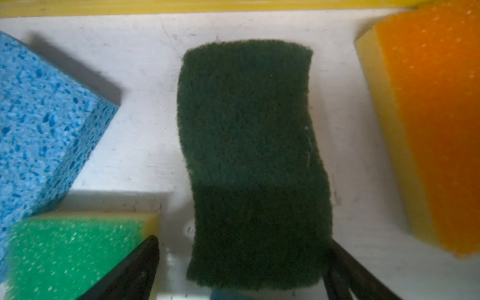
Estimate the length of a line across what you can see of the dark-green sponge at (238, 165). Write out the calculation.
Real size ≈ 6.3 cm
Edge pixels: (188, 169), (321, 161)
Size in the image = √((321 − 188)² + (169 − 161)²) = 133 px
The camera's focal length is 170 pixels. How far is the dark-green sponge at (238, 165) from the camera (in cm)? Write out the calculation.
Depth = focal length × real size ÷ size in the image = 170 × 6.3 ÷ 133 = 8.1 cm
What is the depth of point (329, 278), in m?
0.081
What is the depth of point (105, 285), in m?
0.061
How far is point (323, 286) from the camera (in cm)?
9.5
